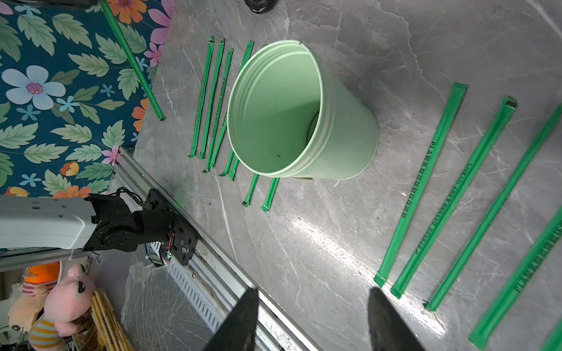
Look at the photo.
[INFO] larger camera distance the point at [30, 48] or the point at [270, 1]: The point at [30, 48].
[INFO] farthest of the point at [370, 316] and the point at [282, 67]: The point at [282, 67].
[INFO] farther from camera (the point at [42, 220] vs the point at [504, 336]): The point at [42, 220].
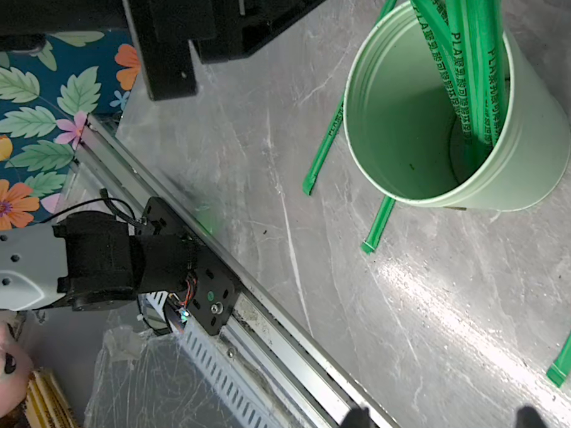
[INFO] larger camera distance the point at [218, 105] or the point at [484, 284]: The point at [218, 105].
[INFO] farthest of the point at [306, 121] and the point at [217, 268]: The point at [217, 268].
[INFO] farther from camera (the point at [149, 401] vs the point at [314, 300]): The point at [149, 401].
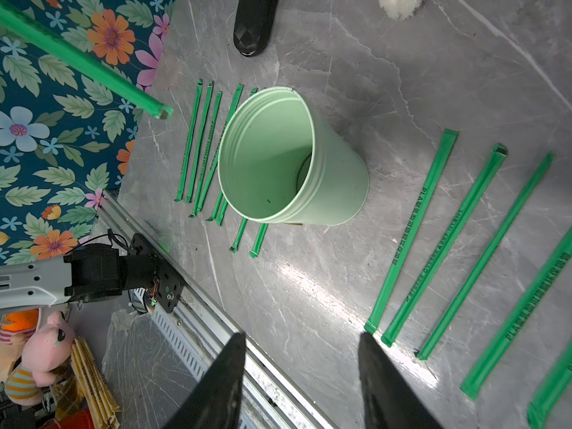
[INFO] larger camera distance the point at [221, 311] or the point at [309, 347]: The point at [221, 311].
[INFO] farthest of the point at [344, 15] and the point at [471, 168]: The point at [344, 15].
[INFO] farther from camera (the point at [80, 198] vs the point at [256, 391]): The point at [80, 198].
